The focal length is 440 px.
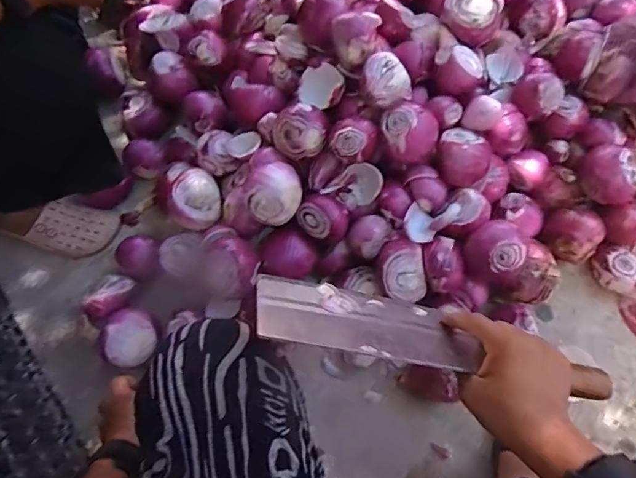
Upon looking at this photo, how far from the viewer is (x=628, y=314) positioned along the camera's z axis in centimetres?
72.6

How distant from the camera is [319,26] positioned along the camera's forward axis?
28.97 inches

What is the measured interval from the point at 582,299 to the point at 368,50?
57.1cm

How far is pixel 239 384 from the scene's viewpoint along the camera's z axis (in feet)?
1.102

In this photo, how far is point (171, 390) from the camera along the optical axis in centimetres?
32.6

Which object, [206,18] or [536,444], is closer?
[536,444]

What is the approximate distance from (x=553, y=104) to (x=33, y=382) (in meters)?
0.936

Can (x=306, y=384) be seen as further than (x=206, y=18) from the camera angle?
No

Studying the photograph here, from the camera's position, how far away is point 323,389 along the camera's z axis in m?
0.709

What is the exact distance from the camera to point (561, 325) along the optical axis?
0.730 metres

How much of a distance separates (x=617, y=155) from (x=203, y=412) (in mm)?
718

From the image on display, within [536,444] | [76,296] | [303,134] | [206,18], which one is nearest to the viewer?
[536,444]

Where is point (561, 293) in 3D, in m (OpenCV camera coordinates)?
(0.442, 0.098, 0.760)

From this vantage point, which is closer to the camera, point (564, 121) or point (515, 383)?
point (515, 383)

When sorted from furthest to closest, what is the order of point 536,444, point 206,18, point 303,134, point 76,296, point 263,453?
point 206,18
point 76,296
point 303,134
point 263,453
point 536,444

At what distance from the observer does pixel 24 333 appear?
2.522ft

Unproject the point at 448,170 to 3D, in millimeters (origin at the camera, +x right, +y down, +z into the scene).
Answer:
(200, -104, 652)

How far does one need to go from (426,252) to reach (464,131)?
0.677 ft

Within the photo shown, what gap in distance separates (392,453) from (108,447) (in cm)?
38.8

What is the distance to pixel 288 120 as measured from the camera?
0.683 m

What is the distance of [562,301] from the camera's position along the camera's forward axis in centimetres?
75.3

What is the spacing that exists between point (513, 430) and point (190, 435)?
0.751 ft

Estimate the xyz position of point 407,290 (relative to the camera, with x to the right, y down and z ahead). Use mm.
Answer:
(142, 80, 680)
